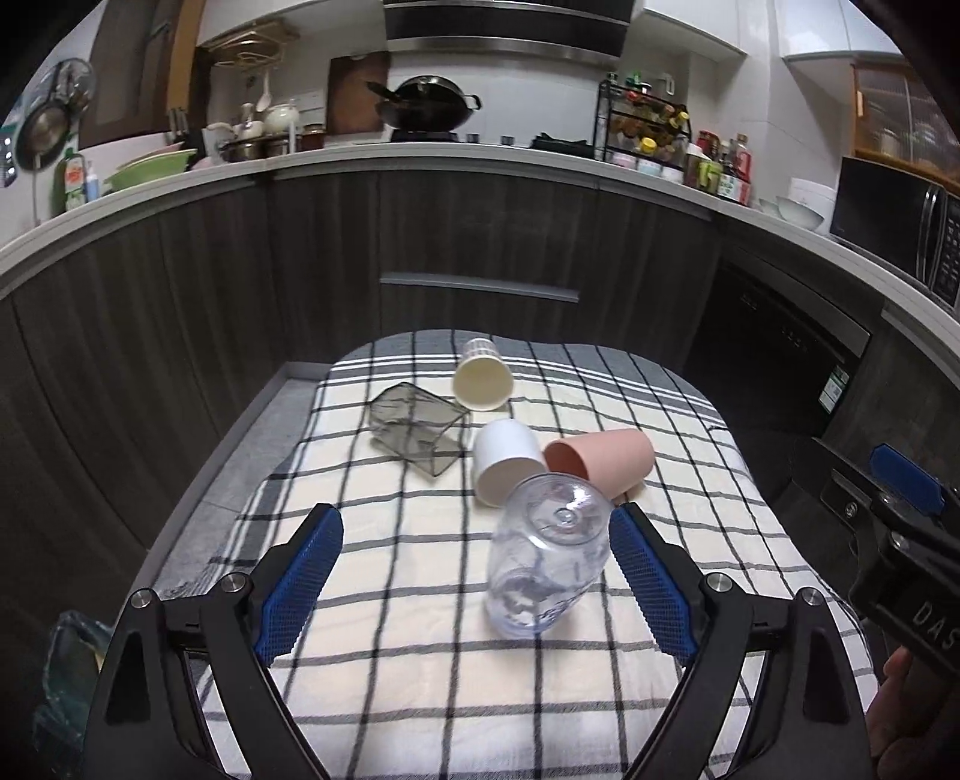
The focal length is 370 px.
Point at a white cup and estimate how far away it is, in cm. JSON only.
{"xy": [508, 456], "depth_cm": 31.2}
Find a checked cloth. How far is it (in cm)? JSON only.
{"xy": [398, 681], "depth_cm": 20.4}
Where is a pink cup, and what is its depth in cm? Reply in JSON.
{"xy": [615, 461], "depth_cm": 32.2}
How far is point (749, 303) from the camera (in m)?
0.726
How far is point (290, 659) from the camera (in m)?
0.201
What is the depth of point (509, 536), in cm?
19.0
